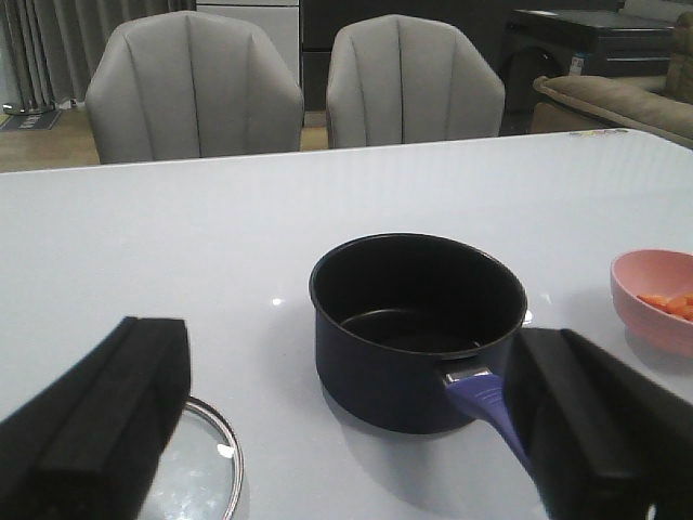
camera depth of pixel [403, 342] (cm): 49
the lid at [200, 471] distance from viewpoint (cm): 37
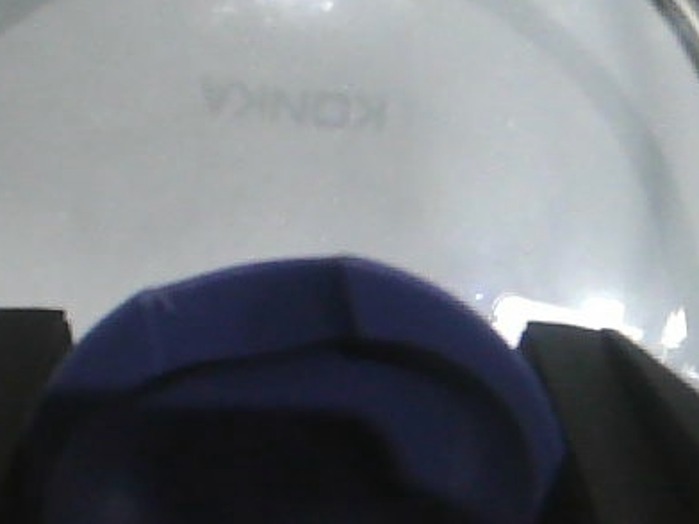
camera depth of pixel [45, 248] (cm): 16
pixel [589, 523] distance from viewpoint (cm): 8
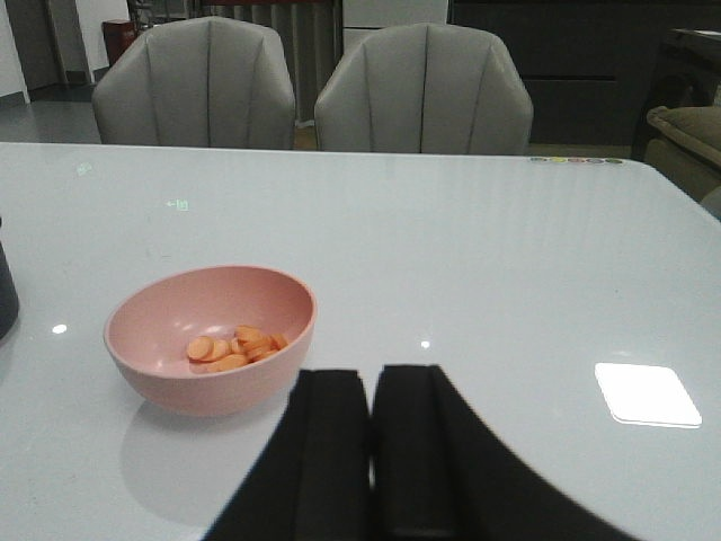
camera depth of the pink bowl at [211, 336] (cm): 42
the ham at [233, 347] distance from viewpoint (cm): 41
